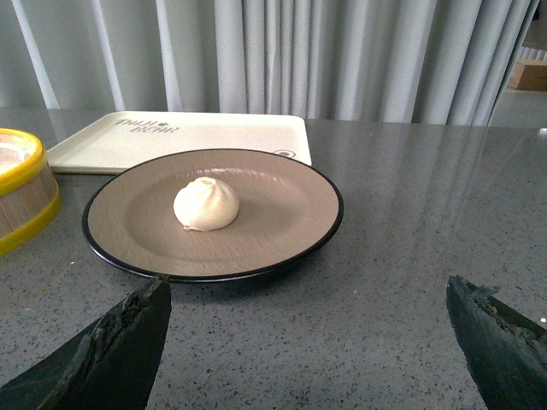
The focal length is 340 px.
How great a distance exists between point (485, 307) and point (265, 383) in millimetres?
155

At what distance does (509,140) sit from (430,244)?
0.418 m

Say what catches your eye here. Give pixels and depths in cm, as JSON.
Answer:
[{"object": "cream-white bun", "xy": [206, 205], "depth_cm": 28.7}, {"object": "cream tray", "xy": [172, 137], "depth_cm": 58.3}, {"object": "beige plate", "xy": [283, 196], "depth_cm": 34.7}, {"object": "yellow-rimmed wooden steamer basket", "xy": [21, 192], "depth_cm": 31.2}]

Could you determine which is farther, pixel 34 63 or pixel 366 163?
pixel 34 63

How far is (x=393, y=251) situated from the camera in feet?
1.046

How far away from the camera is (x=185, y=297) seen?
0.261 meters

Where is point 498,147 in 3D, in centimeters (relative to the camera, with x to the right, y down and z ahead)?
(38.5, -10.6, 57.7)

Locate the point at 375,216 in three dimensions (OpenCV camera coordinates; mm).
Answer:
(112, 8, 375)

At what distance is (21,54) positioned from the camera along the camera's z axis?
0.708m

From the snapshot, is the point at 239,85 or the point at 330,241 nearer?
the point at 330,241

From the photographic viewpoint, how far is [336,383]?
0.669 feet

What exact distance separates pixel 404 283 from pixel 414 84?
0.527 meters

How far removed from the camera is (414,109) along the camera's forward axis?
2.371 feet

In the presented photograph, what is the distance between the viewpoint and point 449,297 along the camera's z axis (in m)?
0.100

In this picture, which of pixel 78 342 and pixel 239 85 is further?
pixel 239 85

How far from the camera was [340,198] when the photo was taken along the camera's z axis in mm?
308

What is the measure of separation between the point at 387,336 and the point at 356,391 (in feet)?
0.161

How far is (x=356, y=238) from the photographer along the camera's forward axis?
13.20 inches
